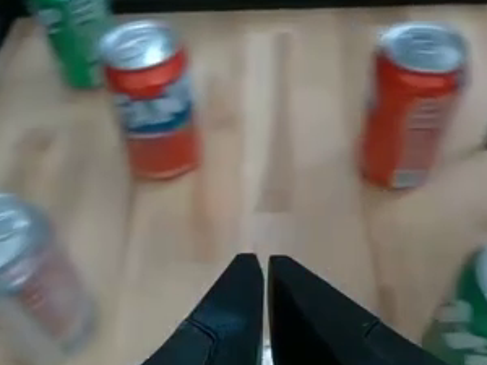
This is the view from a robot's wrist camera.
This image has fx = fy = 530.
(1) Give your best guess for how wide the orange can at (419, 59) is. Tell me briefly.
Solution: Maybe 2.1 inches.
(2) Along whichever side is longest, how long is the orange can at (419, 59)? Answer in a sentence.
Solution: It's about 4.9 inches long.
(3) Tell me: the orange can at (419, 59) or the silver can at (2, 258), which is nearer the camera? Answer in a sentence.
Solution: The silver can is nearer.
